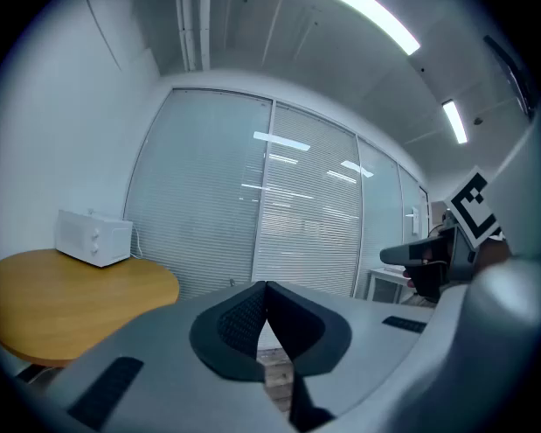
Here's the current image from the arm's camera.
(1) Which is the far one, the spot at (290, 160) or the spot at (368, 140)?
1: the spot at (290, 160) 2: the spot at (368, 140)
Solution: 2
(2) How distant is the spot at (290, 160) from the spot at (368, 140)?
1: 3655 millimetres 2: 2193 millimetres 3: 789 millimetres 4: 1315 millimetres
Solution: 4
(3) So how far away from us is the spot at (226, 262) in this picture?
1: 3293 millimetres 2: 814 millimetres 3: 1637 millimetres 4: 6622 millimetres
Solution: 2
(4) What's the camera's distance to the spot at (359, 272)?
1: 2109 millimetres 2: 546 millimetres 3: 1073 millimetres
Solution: 3
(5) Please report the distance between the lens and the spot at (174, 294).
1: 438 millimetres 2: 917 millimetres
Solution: 1
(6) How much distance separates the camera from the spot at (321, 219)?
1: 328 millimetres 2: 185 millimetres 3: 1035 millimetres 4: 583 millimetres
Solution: 3
